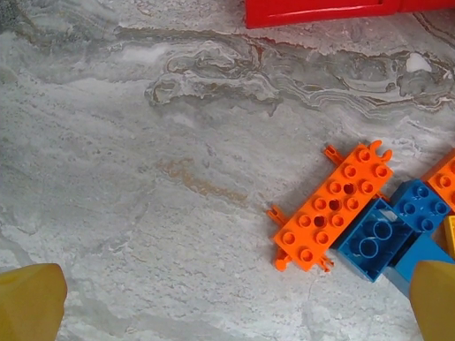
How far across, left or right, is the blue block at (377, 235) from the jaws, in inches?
right by 3.9 in

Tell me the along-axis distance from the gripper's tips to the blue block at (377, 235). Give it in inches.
4.8 in

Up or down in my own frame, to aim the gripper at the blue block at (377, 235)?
down

